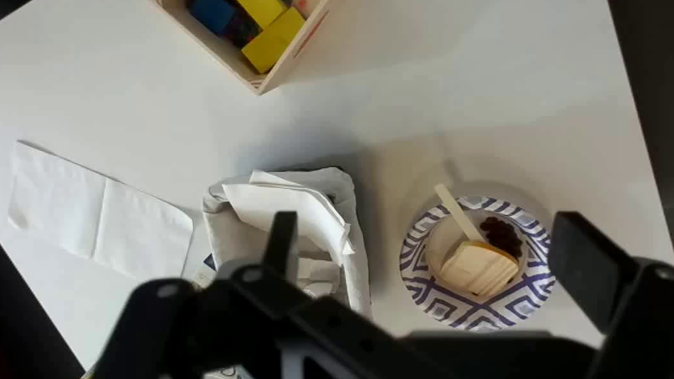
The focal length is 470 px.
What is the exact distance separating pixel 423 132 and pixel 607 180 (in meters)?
0.18

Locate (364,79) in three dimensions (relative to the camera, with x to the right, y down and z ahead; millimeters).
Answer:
(26, -107, 458)

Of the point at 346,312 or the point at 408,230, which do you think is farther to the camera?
the point at 408,230

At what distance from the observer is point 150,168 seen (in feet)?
1.78

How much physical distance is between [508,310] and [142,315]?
1.498 feet

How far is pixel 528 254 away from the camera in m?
0.48

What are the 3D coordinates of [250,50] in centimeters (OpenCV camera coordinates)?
(-8.3, -13.3, 44.7)

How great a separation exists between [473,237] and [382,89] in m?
0.17

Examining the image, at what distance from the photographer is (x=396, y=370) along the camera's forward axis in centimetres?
7.6

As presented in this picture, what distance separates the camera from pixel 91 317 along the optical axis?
64.8 centimetres

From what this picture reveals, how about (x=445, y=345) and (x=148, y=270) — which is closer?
(x=445, y=345)

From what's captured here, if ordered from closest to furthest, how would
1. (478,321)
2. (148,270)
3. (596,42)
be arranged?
(596,42)
(478,321)
(148,270)

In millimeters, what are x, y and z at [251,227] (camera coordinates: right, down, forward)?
(-93, 42, 512)

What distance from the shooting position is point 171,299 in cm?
10.3

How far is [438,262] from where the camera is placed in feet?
1.68

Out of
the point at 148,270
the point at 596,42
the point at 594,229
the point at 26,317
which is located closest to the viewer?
the point at 594,229

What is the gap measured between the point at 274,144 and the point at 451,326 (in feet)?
0.94

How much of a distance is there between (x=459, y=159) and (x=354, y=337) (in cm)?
40.4

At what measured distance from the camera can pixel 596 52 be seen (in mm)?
410

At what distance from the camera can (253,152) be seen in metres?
0.51

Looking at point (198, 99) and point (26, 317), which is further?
point (26, 317)

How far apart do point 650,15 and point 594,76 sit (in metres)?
0.77

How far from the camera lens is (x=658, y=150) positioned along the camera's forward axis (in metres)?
1.08
